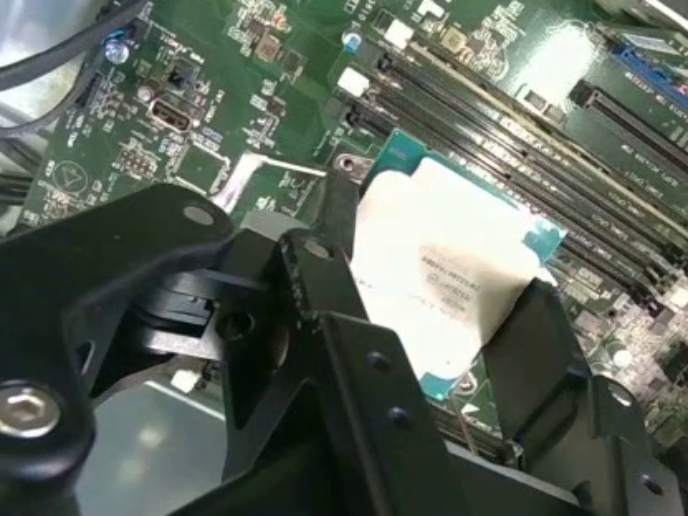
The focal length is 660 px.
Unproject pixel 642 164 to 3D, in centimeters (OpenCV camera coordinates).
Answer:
(11.4, -3.6, 24.4)

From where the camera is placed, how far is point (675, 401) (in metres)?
0.284

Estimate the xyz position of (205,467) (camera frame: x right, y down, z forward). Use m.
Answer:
(-0.054, 0.083, 0.258)

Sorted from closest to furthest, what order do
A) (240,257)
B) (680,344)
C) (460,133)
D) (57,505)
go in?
(57,505)
(240,257)
(460,133)
(680,344)

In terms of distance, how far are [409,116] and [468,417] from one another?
139mm

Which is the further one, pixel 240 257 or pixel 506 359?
pixel 506 359

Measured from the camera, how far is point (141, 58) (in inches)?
9.34

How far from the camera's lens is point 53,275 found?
0.081 metres

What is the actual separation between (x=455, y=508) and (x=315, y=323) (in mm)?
33

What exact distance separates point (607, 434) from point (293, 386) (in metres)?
0.052

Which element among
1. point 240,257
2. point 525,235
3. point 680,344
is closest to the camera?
point 240,257

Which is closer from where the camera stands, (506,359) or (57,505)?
(57,505)

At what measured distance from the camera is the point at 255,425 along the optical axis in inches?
3.93

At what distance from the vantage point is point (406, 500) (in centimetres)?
6.6

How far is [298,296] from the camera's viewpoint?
0.325 feet

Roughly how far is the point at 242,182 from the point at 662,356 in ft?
0.646

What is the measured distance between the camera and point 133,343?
0.101 metres

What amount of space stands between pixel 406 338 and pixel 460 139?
0.112 m

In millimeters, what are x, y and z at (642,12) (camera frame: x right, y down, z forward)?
(80, -66, 172)

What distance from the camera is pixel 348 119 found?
229 millimetres

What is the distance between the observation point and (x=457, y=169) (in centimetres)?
13.9

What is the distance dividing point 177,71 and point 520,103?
122mm
